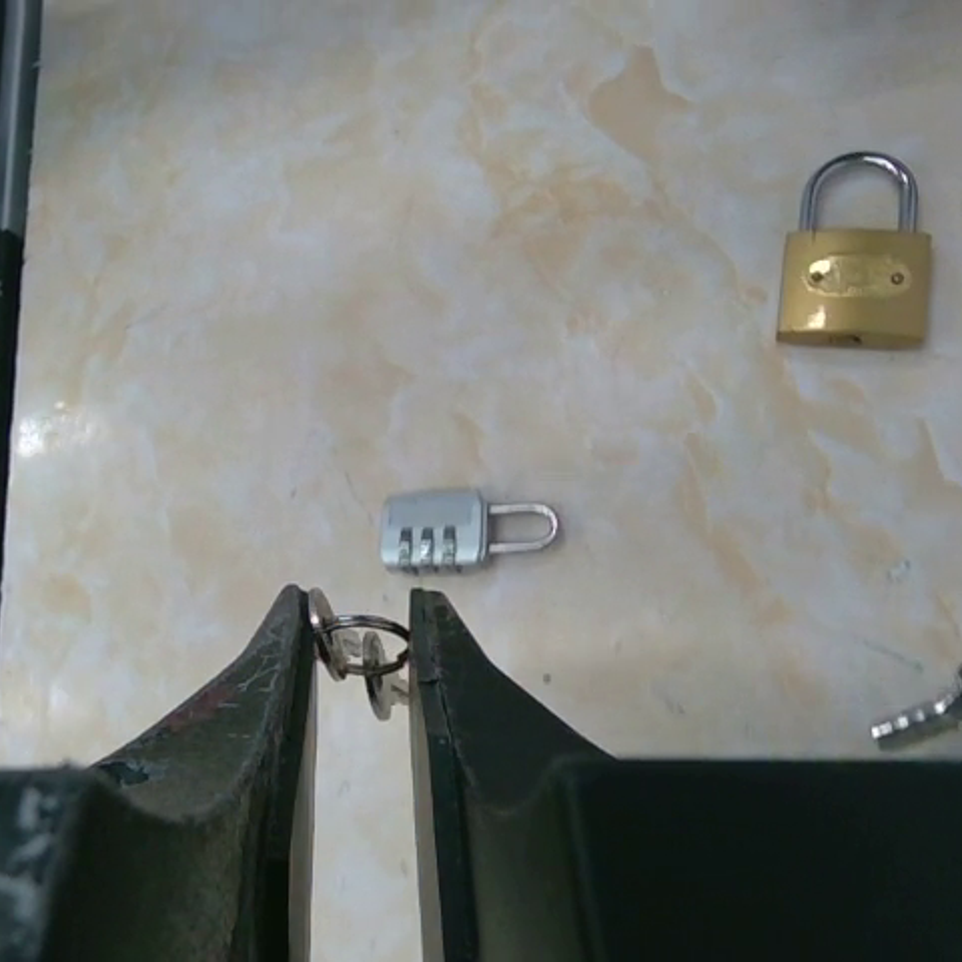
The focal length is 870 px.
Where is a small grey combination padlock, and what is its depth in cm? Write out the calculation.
Location: (437, 522)
Opposite edges: (382, 534), (558, 526)
Span in pixels = sqrt((558 - 382)**2 + (534 - 526)**2) = 176 px
True span ~ 5.3 cm
Distance = focal length * true span / span in pixels = 870 * 5.3 / 176 = 26.2 cm
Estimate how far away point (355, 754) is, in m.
0.261
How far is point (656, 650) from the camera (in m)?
0.241
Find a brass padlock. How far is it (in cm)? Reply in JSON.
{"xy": [856, 271], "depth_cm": 23.6}
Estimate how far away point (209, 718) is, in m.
0.089
